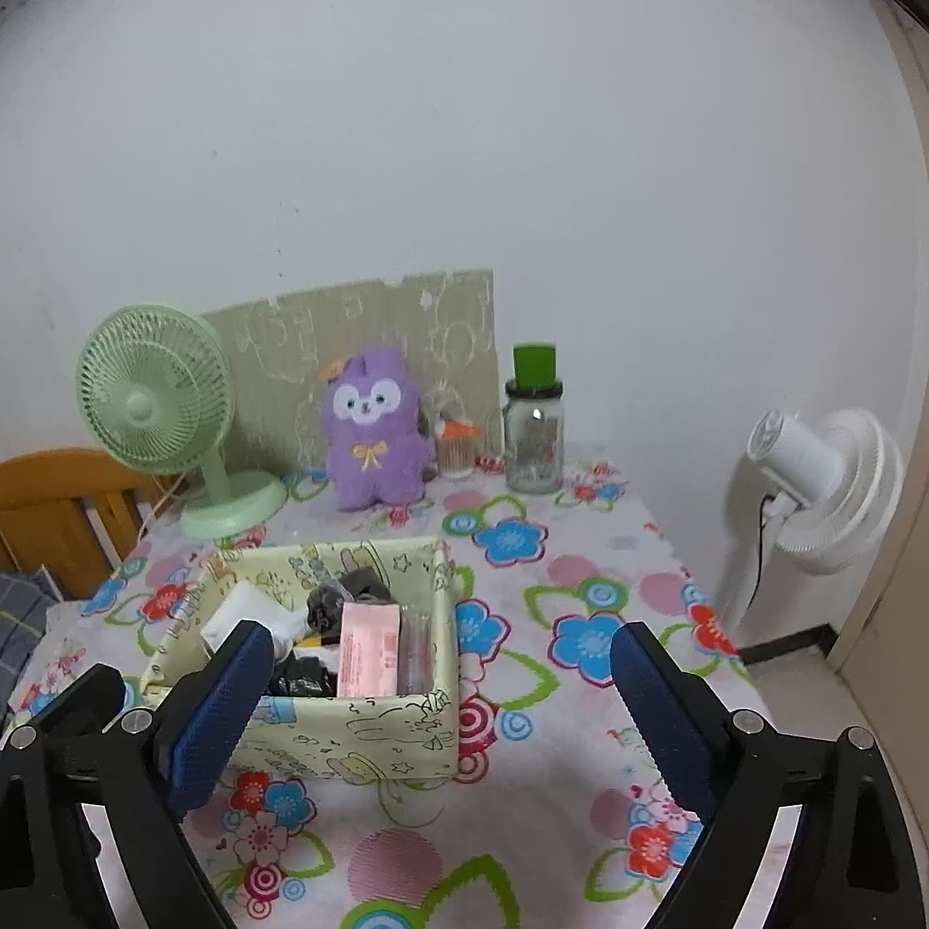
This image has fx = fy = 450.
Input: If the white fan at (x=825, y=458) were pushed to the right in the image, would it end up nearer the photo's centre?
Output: No.
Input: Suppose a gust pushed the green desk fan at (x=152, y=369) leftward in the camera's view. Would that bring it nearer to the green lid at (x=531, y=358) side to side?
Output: No.
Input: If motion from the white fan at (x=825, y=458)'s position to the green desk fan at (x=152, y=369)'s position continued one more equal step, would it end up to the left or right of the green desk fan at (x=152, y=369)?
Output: Left.
